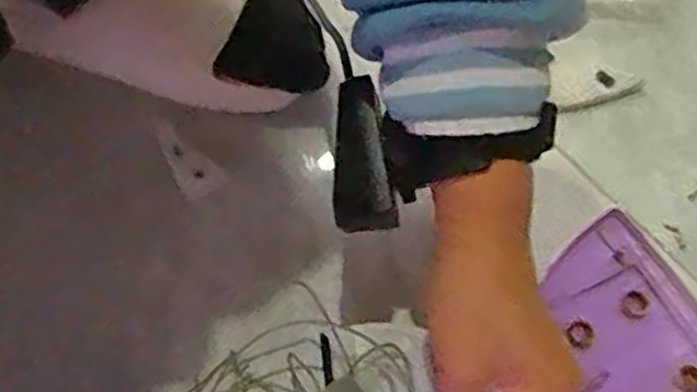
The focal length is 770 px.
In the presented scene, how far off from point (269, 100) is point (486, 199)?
23.3cm

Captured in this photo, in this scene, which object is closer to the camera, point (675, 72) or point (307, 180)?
point (307, 180)

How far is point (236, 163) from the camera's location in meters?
0.509

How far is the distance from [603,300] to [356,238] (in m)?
0.153

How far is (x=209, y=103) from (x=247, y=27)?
0.183ft

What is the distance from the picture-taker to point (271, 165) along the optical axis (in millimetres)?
508

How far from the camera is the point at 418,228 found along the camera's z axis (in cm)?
47.0

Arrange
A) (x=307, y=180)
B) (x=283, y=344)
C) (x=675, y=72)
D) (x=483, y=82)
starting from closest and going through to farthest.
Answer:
(x=483, y=82)
(x=283, y=344)
(x=307, y=180)
(x=675, y=72)

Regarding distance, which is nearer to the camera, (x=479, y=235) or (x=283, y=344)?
(x=479, y=235)

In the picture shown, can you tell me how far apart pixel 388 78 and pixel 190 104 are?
0.218 metres

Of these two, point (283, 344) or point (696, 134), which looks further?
point (696, 134)

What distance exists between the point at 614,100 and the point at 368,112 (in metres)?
0.244

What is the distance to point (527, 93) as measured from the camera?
0.324 meters

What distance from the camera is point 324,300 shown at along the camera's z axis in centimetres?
46.9

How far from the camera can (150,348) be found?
457 mm

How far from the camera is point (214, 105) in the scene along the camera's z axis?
51.6 centimetres

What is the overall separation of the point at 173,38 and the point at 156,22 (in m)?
0.016

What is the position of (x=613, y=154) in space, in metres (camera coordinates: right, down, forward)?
(0.176, -0.026, 0.511)

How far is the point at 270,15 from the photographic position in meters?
0.520

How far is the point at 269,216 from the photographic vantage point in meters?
0.496

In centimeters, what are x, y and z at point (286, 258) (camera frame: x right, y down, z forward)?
(-3.9, 4.0, 48.2)

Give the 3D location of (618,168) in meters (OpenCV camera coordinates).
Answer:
(0.178, -0.018, 0.507)

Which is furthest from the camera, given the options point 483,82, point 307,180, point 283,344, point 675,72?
point 675,72
